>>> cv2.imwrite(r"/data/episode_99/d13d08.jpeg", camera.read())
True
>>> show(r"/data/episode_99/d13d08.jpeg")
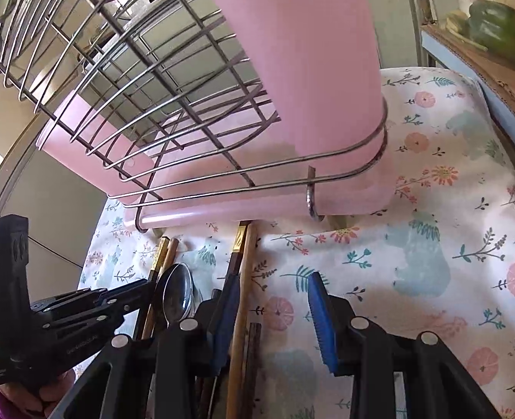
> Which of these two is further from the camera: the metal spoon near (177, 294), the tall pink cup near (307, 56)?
The metal spoon
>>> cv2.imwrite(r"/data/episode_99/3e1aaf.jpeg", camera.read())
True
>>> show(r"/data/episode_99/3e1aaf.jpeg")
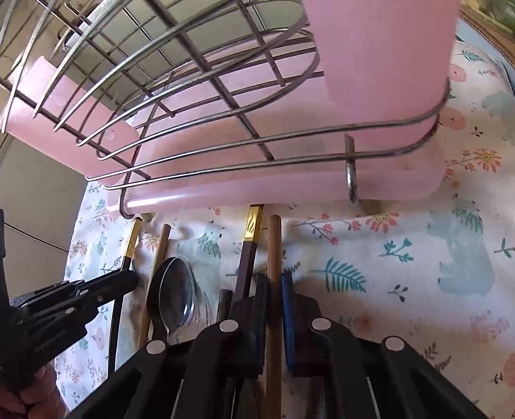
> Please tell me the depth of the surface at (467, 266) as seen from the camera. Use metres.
0.085 m
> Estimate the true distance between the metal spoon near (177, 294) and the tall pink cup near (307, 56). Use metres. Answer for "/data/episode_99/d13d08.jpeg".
0.179 m
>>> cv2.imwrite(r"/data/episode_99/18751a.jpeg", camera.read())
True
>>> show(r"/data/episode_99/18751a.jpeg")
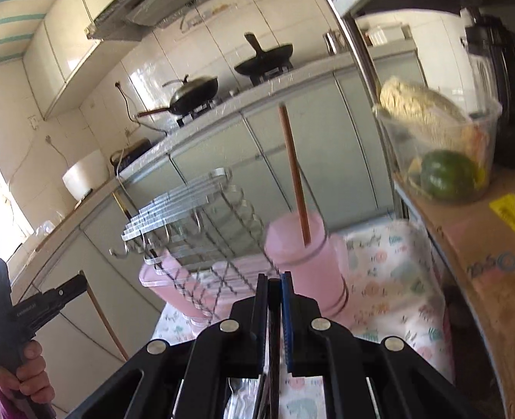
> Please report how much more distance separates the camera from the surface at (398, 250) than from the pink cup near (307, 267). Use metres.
0.096 m
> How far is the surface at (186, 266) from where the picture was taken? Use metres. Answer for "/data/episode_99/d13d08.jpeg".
0.186 m
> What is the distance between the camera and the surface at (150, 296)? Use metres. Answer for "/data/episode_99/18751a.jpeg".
1.076 m
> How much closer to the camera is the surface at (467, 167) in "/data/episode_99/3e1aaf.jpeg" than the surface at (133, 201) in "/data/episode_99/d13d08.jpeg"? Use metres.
0.125 m
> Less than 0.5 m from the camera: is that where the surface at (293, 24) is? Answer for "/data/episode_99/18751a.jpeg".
No
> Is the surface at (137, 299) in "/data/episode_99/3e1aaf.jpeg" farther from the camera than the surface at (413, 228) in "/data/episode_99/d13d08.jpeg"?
Yes
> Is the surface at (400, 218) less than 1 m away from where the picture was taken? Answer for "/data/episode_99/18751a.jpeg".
Yes
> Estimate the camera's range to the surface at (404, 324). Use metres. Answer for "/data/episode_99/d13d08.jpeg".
0.100 m
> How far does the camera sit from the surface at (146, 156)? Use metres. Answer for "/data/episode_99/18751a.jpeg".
1.016 m
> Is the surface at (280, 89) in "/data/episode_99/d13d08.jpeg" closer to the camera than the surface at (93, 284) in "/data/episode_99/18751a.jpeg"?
Yes
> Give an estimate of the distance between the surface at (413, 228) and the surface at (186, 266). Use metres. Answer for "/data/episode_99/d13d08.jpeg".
0.173 m
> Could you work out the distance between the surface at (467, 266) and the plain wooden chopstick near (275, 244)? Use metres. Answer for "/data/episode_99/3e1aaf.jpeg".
0.108 m
